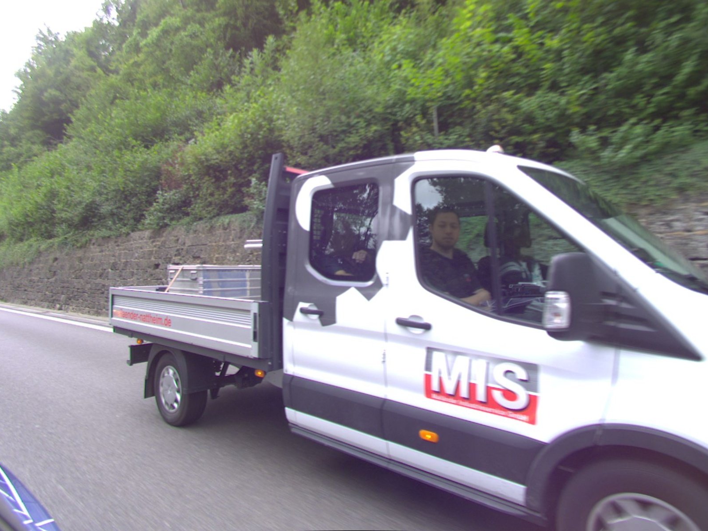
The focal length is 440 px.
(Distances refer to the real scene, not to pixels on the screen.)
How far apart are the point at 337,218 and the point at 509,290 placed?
3.84 feet

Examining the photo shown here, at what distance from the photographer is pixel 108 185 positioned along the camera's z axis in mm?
16509

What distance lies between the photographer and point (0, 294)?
24.9 meters

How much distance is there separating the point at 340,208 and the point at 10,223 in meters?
31.2

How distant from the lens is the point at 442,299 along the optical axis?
2402mm

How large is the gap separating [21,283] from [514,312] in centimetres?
2710

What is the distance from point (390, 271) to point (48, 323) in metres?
14.9

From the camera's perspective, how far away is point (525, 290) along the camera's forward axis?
3.19 m

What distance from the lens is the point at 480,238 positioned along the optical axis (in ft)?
13.3

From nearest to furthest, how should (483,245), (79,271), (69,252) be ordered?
(483,245)
(79,271)
(69,252)

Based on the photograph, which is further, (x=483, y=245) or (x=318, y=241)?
(x=483, y=245)

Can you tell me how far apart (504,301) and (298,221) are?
59.1 inches

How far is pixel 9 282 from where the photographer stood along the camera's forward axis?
2431cm

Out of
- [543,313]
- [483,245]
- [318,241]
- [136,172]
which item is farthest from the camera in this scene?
[136,172]

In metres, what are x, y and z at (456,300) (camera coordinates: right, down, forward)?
(0.57, 0.19, 2.42)

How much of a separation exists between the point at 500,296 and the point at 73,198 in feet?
70.5

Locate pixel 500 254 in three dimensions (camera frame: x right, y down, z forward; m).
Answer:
(1.32, -0.09, 3.96)

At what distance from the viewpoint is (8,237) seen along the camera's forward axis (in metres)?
27.9

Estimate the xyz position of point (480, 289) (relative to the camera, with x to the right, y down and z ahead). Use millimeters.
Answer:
(749, 136, 2601)

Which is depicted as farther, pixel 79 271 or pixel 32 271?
pixel 32 271

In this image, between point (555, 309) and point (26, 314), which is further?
point (26, 314)

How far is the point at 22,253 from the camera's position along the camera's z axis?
23.5 metres

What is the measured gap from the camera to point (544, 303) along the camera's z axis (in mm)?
2520
